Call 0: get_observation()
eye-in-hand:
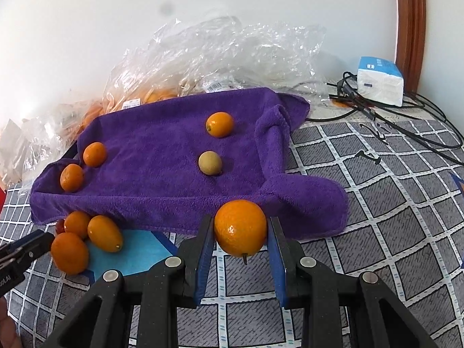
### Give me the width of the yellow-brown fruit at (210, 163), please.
~1.0 inches

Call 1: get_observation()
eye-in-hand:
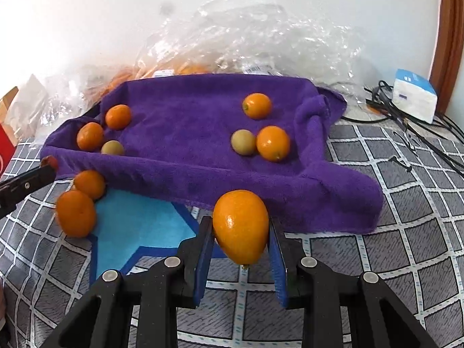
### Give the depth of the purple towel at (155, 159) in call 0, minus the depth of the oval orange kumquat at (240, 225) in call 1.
5.7 inches

